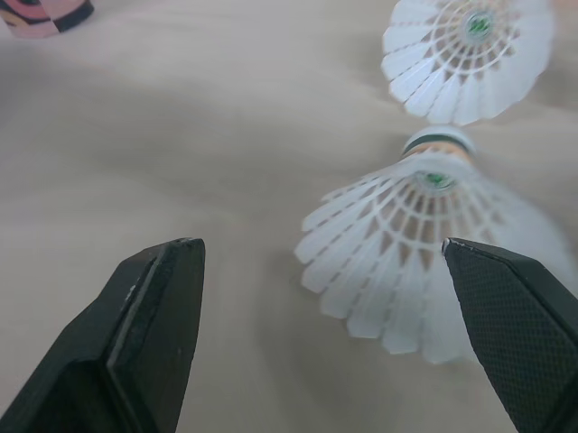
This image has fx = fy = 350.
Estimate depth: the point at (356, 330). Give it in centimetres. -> 11.2
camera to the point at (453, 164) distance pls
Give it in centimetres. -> 13.7
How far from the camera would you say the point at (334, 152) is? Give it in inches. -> 6.4
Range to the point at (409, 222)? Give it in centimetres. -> 13.3
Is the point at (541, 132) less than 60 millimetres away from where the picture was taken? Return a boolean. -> false
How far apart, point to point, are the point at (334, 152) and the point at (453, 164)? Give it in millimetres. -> 51
